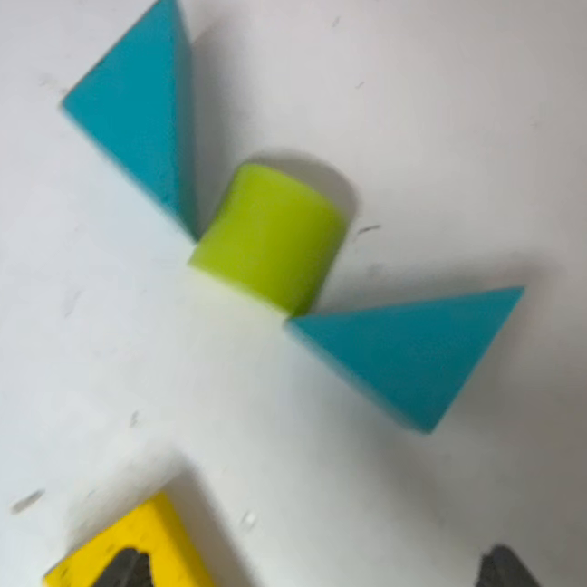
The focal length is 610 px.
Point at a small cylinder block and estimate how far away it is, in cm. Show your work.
Location: (270, 236)
Edge pixels: (244, 293), (304, 181)
Size in the image = sqrt((304 - 244)^2 + (293 - 181)^2) = 127 px
Real size ≈ 3.1 cm
Distance = focal length * real size / size in the image = 610 * 3.1 / 127 = 14.9 cm
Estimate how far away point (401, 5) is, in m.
0.190
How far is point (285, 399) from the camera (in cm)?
16.2
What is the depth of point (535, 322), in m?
0.172
